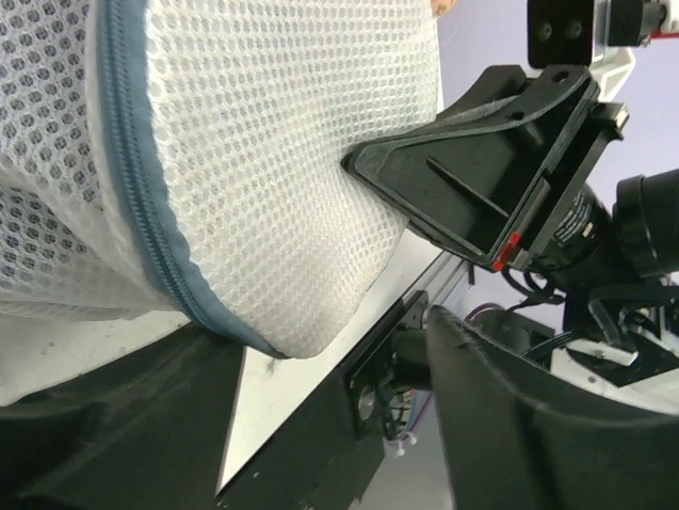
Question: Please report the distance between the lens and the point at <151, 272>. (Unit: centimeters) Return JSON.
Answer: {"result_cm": 10.0}

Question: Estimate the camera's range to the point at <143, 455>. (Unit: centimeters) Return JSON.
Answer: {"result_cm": 8.0}

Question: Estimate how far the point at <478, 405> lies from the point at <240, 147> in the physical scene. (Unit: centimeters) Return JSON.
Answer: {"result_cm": 8.1}

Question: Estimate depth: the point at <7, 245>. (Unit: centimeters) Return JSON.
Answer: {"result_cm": 12.5}

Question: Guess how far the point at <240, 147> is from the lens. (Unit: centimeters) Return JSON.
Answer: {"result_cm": 11.7}

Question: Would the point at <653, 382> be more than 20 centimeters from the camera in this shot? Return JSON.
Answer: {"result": true}

